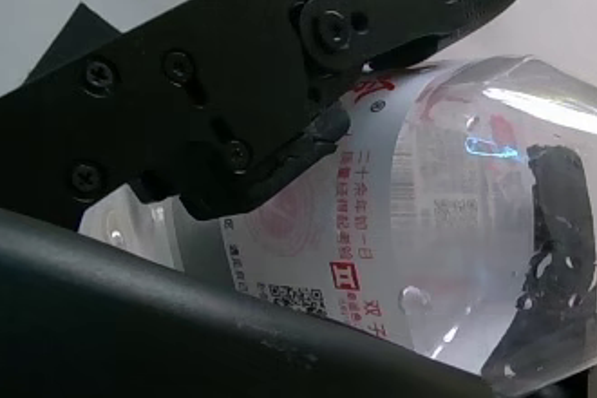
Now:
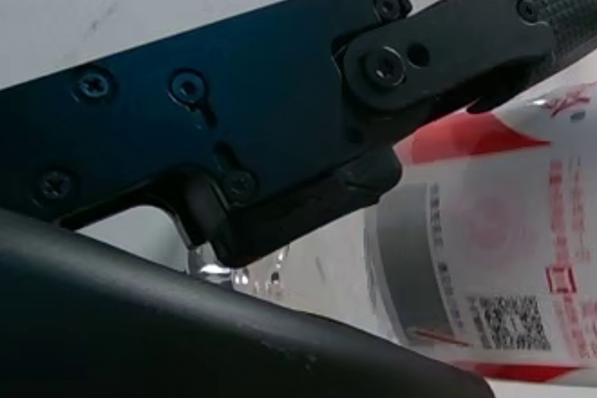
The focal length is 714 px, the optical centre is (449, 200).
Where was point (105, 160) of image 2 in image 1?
on the gripper
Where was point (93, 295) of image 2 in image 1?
on the gripper
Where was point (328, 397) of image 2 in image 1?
on the gripper
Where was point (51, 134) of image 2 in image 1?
on the gripper
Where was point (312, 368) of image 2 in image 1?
on the gripper
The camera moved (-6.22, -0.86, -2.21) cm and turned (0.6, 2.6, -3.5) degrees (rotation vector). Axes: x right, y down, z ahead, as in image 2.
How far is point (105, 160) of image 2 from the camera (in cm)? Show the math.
In image 1: it moves with the camera, so can't triangulate
Depth ≈ 7.5 cm
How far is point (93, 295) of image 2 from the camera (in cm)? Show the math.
In image 1: it moves with the camera, so can't triangulate
Depth ≈ 5.4 cm
